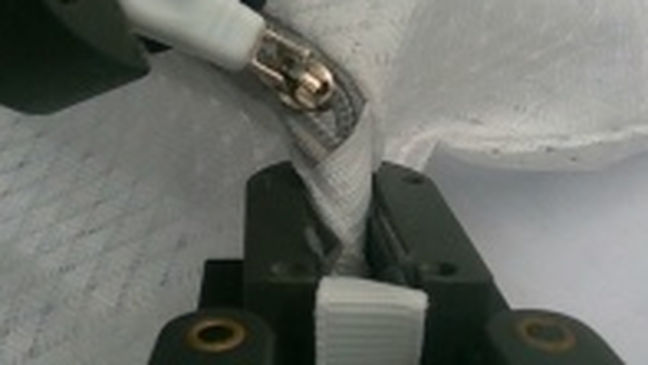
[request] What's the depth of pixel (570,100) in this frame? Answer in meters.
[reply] 0.172 meters or so.
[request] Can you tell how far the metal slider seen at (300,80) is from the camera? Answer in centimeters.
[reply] Estimated at 9.2 centimeters.
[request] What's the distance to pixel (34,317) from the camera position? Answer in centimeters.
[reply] It's 12.9 centimeters away.
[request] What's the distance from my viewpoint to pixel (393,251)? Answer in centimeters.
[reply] Pixel (393,251) sits about 8.4 centimeters away.
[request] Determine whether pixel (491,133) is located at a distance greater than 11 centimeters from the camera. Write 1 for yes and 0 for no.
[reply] 1
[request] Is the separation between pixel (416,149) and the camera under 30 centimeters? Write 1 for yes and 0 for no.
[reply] 1
